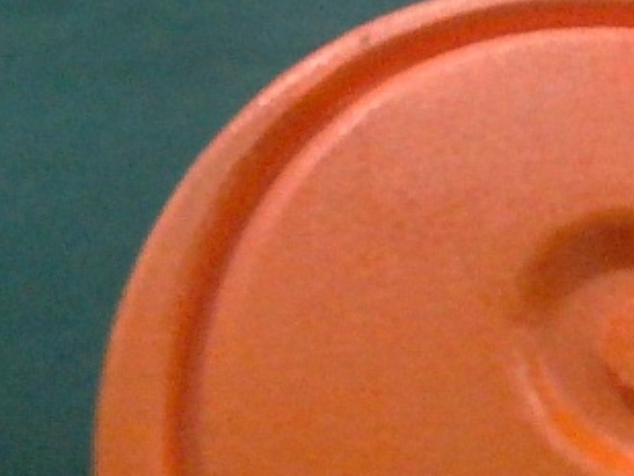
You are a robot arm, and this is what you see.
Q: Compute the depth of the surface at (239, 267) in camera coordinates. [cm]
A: 7.7
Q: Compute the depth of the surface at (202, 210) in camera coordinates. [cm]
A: 7.8
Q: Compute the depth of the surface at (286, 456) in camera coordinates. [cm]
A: 7.1
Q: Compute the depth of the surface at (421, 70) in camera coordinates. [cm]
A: 8.1
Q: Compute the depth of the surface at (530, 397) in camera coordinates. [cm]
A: 7.0
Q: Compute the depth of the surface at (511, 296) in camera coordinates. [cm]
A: 7.3
